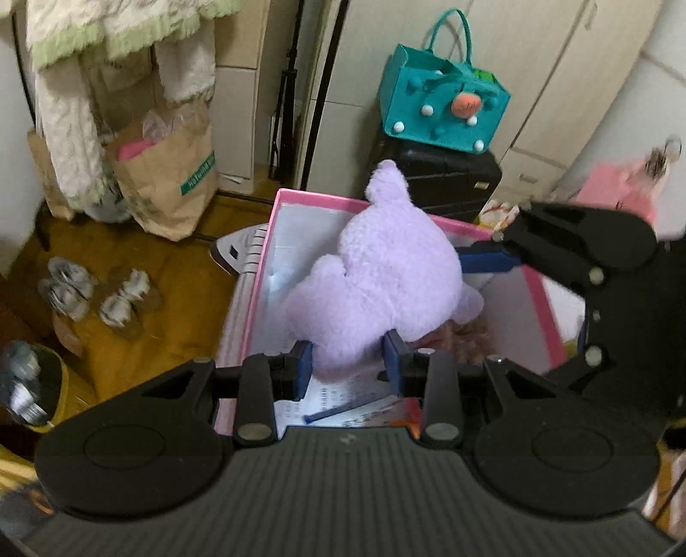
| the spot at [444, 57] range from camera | 718 millimeters |
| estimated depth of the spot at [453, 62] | 670 millimeters |
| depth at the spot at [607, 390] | 82 millimeters |
